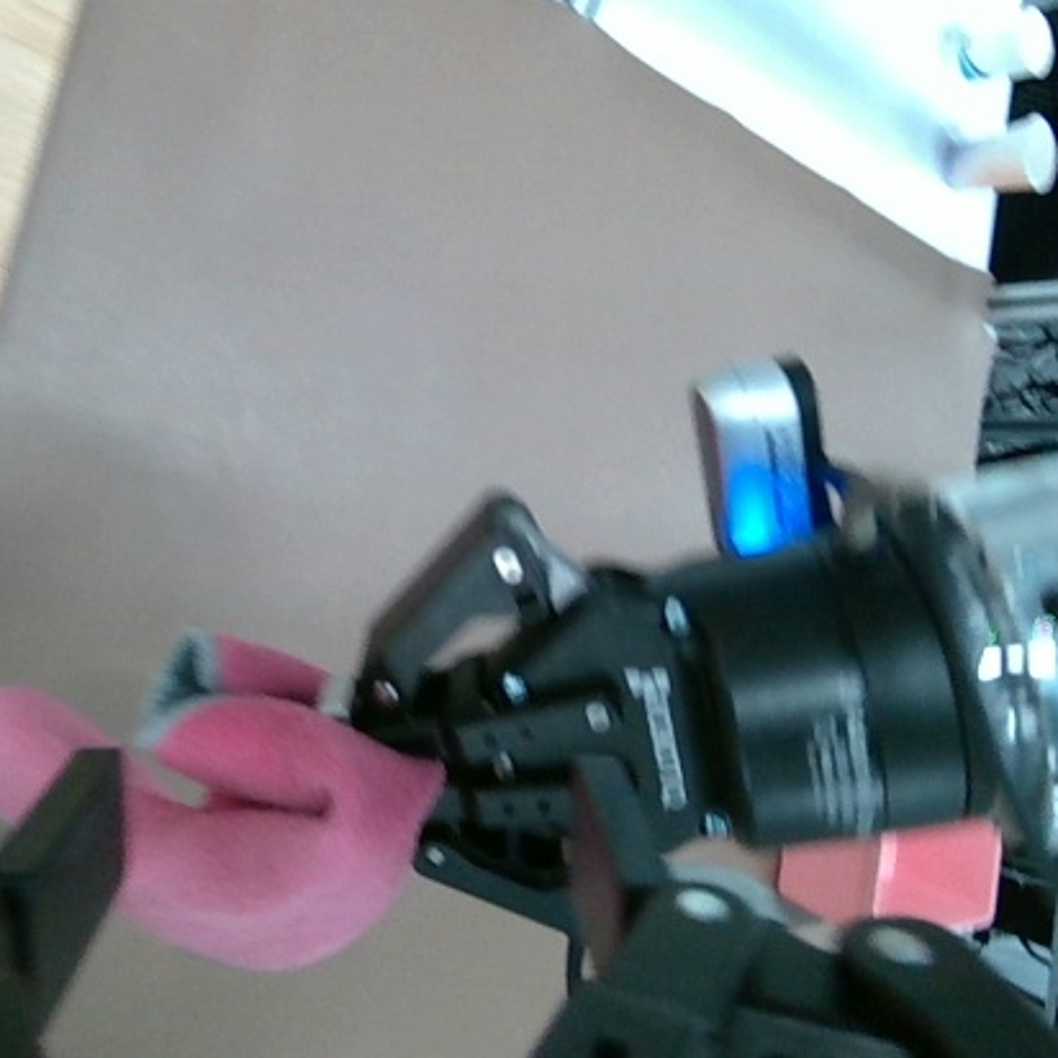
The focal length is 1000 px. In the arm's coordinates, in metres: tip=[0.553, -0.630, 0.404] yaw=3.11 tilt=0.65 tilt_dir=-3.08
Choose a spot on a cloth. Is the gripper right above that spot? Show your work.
Cloth: pixel (278, 841)
Where the gripper would land: (194, 740)
Gap right in the picture ≈ 0.009 m
Gap up in the picture ≈ -0.018 m
Picture right, in the arm's axes = (cos(yaw), sin(yaw)) = (cos(3.11), sin(3.11)) = (-1.000, 0.032)
Picture up, in the arm's axes = (-sin(yaw), cos(yaw)) = (-0.032, -1.000)
Move = gap right × picture right + gap up × picture up = 0.009 × (-1.000, 0.032) + (-0.018) × (-0.032, -1.000) = (-0.008, 0.018) m
Target = tip + move = (0.553, -0.630) + (-0.008, 0.018) = (0.545, -0.612) m
Distance to move = √((-0.008)² + 0.018²) = 0.01970 m
Lined up (within 0.02 m)? 0.01970 < 0.02, so yes
